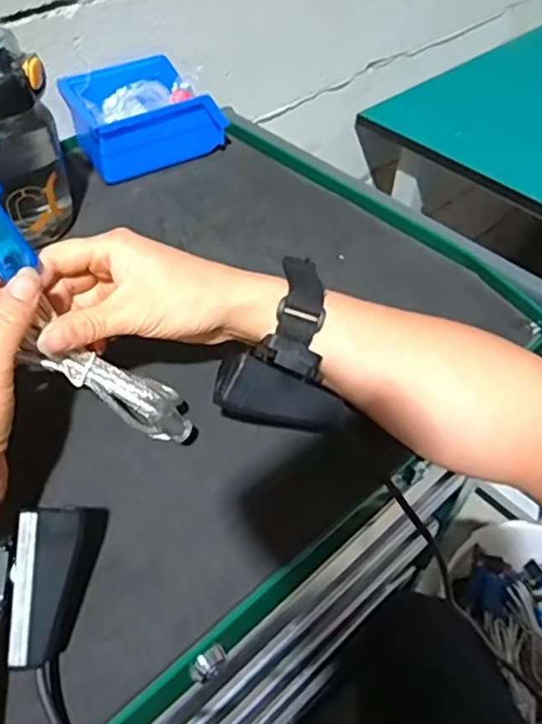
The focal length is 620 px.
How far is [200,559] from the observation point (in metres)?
0.361

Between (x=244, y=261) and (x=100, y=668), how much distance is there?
1.085ft

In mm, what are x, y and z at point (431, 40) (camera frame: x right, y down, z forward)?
(246, -496, 956)

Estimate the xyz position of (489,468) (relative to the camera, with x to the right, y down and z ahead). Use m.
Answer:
(0.126, 0.061, 0.389)

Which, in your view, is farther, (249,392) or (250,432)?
(250,432)

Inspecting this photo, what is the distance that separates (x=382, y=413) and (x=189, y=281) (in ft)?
0.465

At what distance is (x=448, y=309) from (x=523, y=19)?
98.8 centimetres

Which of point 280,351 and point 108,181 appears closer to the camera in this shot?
point 280,351

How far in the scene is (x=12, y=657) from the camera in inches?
11.07

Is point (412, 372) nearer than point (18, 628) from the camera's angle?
No

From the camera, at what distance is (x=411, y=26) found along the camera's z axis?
36.44 inches

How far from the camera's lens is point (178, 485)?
1.285ft

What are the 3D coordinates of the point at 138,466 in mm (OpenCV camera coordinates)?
(-85, 66, 399)

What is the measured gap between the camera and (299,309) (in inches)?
14.59

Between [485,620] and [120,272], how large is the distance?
2.791 ft

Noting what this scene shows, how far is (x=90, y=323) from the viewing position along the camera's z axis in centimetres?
34.1

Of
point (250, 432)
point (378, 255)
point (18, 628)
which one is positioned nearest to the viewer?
point (18, 628)

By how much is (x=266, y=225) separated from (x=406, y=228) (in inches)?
4.83

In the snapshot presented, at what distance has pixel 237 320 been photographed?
0.369 m

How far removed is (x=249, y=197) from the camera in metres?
0.586

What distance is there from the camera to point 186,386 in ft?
1.447

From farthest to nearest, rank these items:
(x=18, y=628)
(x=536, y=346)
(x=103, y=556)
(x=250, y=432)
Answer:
(x=536, y=346) → (x=250, y=432) → (x=103, y=556) → (x=18, y=628)

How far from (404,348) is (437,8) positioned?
0.777 meters
